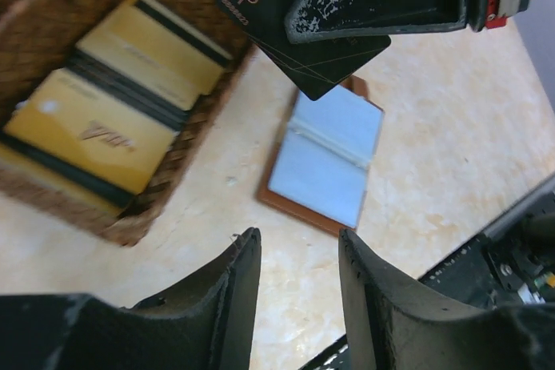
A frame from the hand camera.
Q1. Should the operator aim the camera further left or right to frame the woven three-compartment basket at (17, 36) in the middle?
A1. left

Q2. After exchanging the two side halves of this picture, would the right half contain the part of the woven three-compartment basket at (17, 36)?
A2. yes

